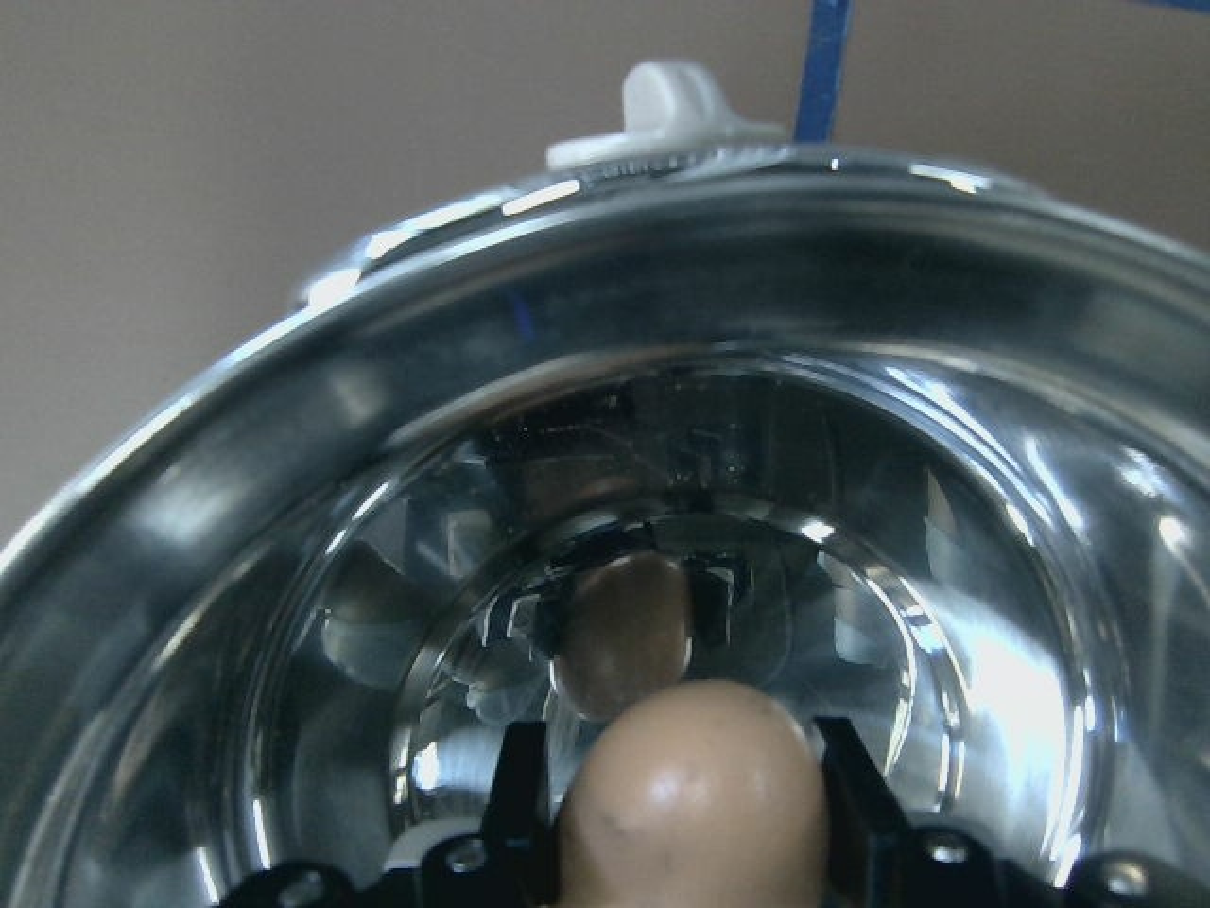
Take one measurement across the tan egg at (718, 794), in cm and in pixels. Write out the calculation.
True size: about 4.1 cm
Endpoints: (568, 794), (823, 794)
Apparent size = 823 - 568 = 255 px
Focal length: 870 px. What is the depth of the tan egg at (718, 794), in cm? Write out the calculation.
Depth = focal length * true size / apparent size = 870 * 4.1 / 255 = 14.0 cm
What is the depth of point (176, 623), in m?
0.111
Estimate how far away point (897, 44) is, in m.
0.222
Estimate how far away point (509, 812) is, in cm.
12.4
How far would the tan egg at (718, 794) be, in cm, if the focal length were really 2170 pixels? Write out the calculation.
Depth = focal length * true size / apparent size = 2170 * 4.1 / 255 = 34.9 cm
